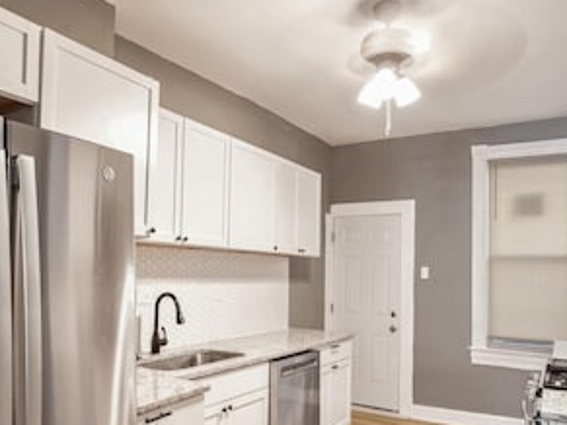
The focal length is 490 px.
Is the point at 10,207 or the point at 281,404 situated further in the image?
the point at 281,404

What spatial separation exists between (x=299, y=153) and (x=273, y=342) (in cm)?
198

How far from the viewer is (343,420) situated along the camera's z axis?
3.96 metres

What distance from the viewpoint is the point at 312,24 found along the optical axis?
2.85 metres

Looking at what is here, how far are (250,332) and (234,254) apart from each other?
2.22ft

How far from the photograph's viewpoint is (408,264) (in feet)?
16.0

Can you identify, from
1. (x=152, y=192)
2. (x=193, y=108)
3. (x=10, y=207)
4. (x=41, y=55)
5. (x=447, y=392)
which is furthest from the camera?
(x=447, y=392)

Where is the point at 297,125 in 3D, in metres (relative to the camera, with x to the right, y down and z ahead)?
(0.12, -0.79, 4.78)

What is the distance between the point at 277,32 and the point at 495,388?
3.52m

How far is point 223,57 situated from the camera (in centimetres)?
329

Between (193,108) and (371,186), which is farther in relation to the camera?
(371,186)

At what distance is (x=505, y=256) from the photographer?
15.0 ft

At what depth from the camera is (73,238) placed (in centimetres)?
129

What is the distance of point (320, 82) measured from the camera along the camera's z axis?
3.71 meters

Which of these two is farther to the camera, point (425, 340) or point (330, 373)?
point (425, 340)

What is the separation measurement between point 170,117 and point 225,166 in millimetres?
560

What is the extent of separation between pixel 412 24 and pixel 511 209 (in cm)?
245

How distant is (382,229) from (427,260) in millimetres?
552

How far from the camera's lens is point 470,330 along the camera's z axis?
4.50 metres

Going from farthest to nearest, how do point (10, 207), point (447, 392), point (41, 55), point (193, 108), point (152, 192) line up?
point (447, 392), point (193, 108), point (152, 192), point (41, 55), point (10, 207)

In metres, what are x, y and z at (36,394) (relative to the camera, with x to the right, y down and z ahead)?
(-0.60, 0.44, 1.12)

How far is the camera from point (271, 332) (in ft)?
13.9

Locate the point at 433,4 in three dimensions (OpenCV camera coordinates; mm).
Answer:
(749, -1025, 2654)
